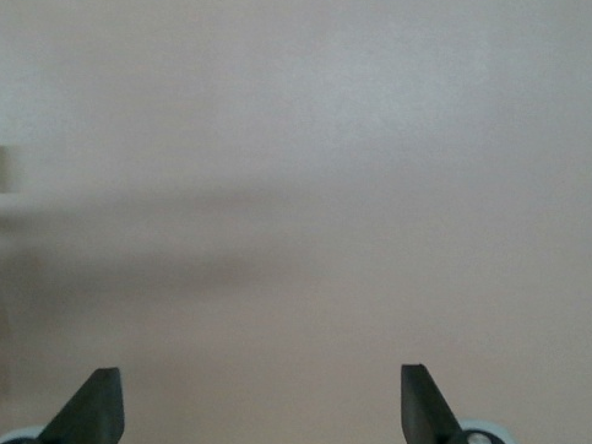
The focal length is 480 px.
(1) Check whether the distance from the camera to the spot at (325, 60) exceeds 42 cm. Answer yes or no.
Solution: Yes
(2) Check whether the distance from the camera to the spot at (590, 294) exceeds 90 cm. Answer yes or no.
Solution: No
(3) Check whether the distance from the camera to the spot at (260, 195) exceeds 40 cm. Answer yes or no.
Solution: Yes
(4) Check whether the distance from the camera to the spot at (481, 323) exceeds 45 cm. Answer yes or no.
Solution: Yes
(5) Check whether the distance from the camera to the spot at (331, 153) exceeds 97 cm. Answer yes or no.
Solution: No
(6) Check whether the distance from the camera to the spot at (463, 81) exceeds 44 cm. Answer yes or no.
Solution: Yes
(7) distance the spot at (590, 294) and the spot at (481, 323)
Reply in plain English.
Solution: About 14.6 cm.
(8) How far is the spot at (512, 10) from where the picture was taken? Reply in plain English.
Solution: Estimated at 55.7 cm.
